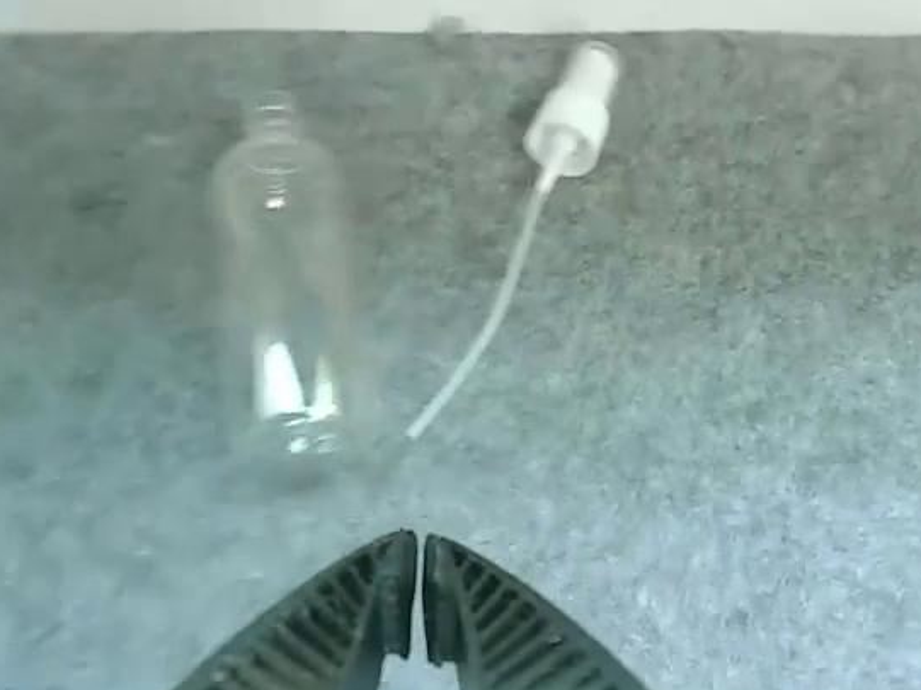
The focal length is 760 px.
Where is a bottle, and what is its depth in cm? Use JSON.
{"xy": [293, 373], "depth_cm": 24.1}
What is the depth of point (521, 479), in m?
0.23
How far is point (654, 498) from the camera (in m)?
0.23
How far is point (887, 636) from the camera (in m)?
0.22
